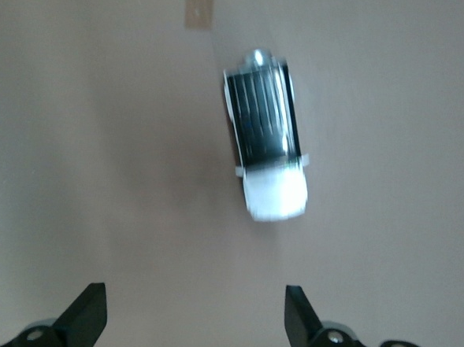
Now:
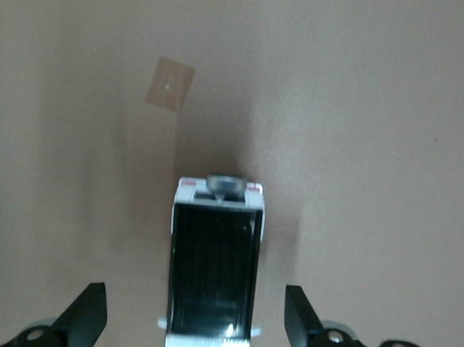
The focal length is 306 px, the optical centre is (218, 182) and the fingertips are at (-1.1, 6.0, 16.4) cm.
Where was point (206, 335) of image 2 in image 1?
[269, 159]
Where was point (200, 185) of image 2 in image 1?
[239, 66]
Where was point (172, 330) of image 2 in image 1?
[246, 162]
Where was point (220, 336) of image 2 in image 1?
[280, 153]
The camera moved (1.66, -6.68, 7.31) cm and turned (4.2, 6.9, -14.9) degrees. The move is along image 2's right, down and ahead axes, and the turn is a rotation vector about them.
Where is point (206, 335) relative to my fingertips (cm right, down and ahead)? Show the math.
Match in image 1: (269, 159)
Lens distortion: small
Without the rotation = (269, 159) rotated by (-4.2, -6.9, 14.9) degrees = (233, 190)
Shift in y = 190 − 335 = -145 px
Pixels from centre = 190 − 182 = 8 px
Depth = (focal length × move down − pixels from centre × move ahead) ÷ shift = (306 × (-6.68) − 8 × 7.31) ÷ (-145) = (-2044.08 − 58.48) ÷ (-145) = -2102.56 ÷ (-145) = 14.5 cm
Right of the camera = (x − centre x) × depth ÷ focal length = (206 − 218) × 14.5 ÷ 306 = -0.6 cm
Down from the camera = (y − centre y) × depth ÷ focal length = (335 − 182) × 14.5 ÷ 306 = 7.2 cm
From the fingertips = (right, down, depth) − fingertips = (-0.6, 7.2, 14.5) − (-1.1, 6.0, 16.4) = (0.5, 1.2, -1.9) cm
Would the fingertips close on that exact spot? maybe
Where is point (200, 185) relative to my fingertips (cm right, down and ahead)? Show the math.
Match in image 1: (239, 66)
Lens distortion: small
Without the rotation = (239, 66) rotated by (-4.2, -6.9, 14.9) degrees = (228, 96)
Shift in y = 96 − 185 = -89 px
Pixels from centre = 96 − 182 = -86 px
Depth = (focal length × move down − pixels from centre × move ahead) ÷ shift = (306 × (-6.68) − (-86) × 7.31) ÷ (-89) = (-2044.08 − (-628.66)) ÷ (-89) = -1415.42 ÷ (-89) = 15.9 cm
Right of the camera = (x − centre x) × depth ÷ focal length = (200 − 218) × 15.9 ÷ 306 = -0.9 cm
Down from the camera = (y − centre y) × depth ÷ focal length = (185 − 182) × 15.9 ÷ 306 = 0.2 cm
From the fingertips = (right, down, depth) − fingertips = (-0.9, 0.2, 15.9) − (-1.1, 6.0, 16.4) = (0.2, -5.8, -0.5) cm
Would the fingertips close on that exact spot? no
